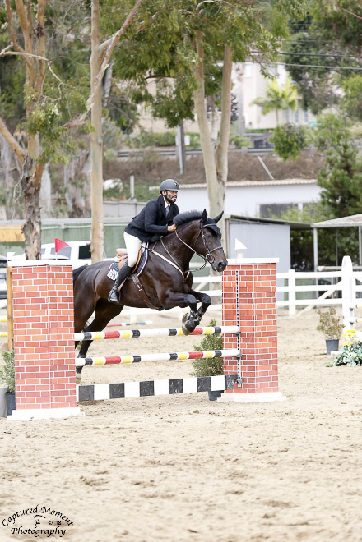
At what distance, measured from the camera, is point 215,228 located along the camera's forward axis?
17344 mm

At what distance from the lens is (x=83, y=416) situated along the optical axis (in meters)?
16.0

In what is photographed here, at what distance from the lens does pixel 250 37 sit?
40719mm

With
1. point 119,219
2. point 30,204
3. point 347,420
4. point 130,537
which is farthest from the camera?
point 119,219

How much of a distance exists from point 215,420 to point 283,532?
7104 mm

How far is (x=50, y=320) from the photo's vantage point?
1570 cm

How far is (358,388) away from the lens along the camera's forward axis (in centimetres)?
1897

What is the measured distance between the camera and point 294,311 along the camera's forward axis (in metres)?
43.1

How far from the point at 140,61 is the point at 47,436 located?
31137mm

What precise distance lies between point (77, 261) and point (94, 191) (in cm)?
176

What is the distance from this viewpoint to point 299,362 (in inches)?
1006

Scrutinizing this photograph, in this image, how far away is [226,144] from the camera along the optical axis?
46656 mm

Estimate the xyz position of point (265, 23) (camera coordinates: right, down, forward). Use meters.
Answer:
(2.20, -6.47, 44.12)

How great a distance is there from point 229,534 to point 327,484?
184cm

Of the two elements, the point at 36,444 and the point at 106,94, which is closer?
the point at 36,444

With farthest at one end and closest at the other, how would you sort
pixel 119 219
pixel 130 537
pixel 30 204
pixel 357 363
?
pixel 119 219 > pixel 30 204 > pixel 357 363 > pixel 130 537

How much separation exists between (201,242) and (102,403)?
2304 mm

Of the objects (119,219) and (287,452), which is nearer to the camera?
(287,452)

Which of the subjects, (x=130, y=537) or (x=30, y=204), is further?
(x=30, y=204)

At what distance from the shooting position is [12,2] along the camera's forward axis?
44.7 metres

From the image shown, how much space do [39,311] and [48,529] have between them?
7306 mm

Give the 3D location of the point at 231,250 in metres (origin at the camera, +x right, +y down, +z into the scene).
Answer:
(1.49, -0.62, 49.75)

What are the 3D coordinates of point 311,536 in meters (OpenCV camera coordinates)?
(0.62, 1.26, 8.01)
